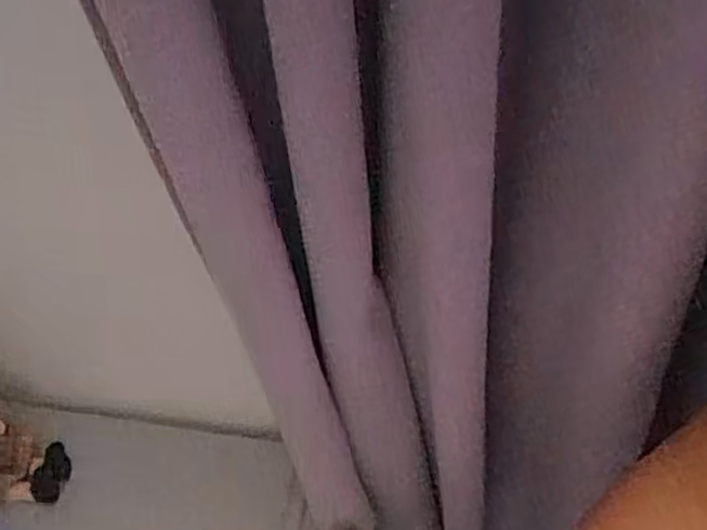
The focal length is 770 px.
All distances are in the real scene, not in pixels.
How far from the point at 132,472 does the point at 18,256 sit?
242 millimetres

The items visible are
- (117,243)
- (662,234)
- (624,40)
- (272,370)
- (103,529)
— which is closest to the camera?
(624,40)

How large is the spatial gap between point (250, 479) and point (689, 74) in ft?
1.530

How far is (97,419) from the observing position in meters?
0.692

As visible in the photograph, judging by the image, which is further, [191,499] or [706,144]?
[191,499]

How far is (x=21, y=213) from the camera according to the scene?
67.8 centimetres

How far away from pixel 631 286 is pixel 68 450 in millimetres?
489

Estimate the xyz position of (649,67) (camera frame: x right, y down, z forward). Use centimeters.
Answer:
(11.6, -7.9, 32.4)

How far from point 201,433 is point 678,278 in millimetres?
446

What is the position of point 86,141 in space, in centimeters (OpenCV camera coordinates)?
(-21.3, -9.9, 59.1)

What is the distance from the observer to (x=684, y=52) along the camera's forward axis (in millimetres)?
318

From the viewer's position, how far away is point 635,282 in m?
0.394

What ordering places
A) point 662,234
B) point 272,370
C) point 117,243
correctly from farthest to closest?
point 117,243 > point 272,370 > point 662,234

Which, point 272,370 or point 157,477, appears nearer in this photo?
point 272,370

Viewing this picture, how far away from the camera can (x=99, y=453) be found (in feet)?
2.164

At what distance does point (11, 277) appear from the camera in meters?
0.738

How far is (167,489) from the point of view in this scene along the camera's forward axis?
64.3 cm

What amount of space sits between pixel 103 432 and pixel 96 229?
0.187 m

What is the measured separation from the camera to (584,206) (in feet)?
1.225

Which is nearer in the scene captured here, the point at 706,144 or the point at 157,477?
the point at 706,144

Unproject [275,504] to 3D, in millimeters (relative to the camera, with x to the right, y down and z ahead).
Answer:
(-64, 196, 620)

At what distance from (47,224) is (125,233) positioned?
7.4cm

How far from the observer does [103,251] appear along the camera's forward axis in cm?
71.1
